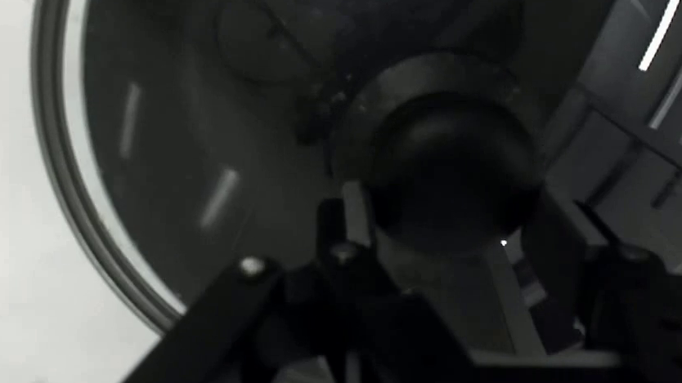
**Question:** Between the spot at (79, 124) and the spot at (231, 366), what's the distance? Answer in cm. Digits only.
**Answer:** 14.6

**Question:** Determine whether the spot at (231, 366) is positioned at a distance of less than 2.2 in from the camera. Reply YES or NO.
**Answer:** NO

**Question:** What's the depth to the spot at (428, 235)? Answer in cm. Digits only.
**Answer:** 16.7

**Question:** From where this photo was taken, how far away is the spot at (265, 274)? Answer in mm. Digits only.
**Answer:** 118

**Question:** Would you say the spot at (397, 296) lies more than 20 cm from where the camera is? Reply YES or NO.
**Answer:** NO

